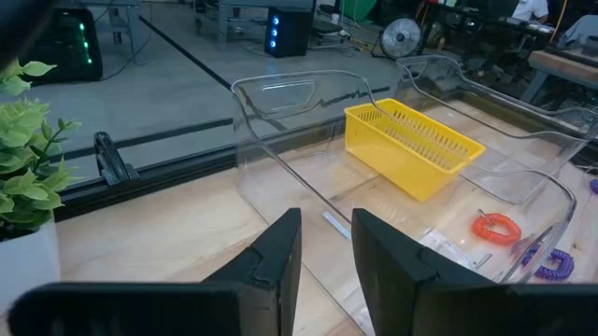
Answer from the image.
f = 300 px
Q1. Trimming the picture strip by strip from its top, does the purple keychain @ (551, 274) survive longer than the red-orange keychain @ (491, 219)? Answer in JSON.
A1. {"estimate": "yes"}

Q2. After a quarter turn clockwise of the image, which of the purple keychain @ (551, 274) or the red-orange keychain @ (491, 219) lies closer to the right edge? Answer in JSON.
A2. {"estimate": "the red-orange keychain"}

